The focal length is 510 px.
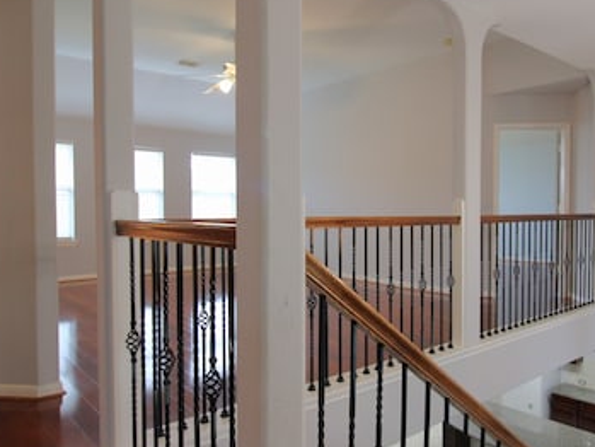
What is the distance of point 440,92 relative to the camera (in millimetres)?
6215

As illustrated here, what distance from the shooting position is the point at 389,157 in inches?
271

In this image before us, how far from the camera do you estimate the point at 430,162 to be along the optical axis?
6340mm

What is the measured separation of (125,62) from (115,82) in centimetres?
9

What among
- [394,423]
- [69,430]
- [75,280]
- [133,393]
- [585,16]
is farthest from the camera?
[75,280]

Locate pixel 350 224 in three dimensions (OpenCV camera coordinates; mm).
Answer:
(317, 6, 2982)

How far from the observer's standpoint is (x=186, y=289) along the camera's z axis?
7.21 meters

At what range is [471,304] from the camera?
3762 millimetres

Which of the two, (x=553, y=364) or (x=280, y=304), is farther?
(x=553, y=364)

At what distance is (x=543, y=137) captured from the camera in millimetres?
6432

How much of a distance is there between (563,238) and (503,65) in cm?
223

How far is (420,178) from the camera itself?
255 inches

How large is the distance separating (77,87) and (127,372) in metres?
5.72

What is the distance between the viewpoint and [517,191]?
6666mm

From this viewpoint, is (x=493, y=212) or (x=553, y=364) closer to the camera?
(x=553, y=364)

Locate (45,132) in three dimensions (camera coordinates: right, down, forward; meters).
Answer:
(-1.47, -0.53, 3.11)

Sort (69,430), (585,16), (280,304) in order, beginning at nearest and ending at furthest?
(280,304) < (69,430) < (585,16)

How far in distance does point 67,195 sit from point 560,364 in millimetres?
6687

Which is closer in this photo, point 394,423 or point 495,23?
point 394,423

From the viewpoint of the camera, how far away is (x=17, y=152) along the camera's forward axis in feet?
10.2

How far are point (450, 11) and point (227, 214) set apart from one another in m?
6.19

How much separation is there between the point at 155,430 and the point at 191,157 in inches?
280

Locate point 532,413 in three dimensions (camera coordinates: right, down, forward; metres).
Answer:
(3.88, 3.12, 8.11)
